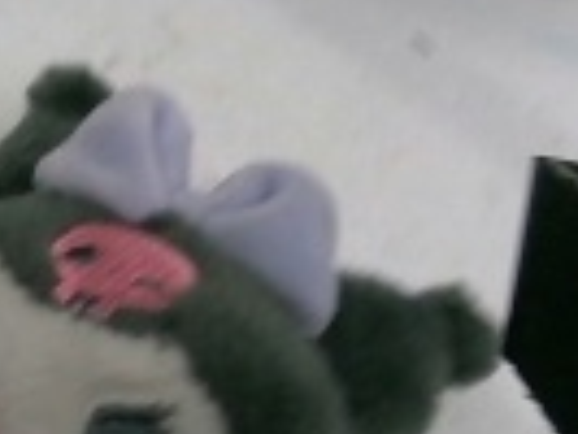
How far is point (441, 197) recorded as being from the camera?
0.646 feet

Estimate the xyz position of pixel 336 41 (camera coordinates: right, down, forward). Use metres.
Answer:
(0.009, -0.038, 0.212)

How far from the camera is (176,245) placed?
0.381 ft

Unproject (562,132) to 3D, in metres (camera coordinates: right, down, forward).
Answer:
(0.056, -0.018, 0.214)

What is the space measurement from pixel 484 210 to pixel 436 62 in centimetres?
3.8

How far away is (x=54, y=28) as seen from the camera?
0.638 ft

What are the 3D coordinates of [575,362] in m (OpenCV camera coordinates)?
(0.029, 0.015, 0.103)

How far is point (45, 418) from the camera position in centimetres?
11.3

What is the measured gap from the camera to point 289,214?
0.126m

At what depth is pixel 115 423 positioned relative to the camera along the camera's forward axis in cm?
11.6

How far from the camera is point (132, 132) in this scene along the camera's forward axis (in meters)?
0.127

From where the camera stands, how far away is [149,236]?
116 mm

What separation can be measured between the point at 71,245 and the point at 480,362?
8.4cm

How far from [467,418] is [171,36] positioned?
0.097m

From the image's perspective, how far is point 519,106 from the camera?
0.706 ft
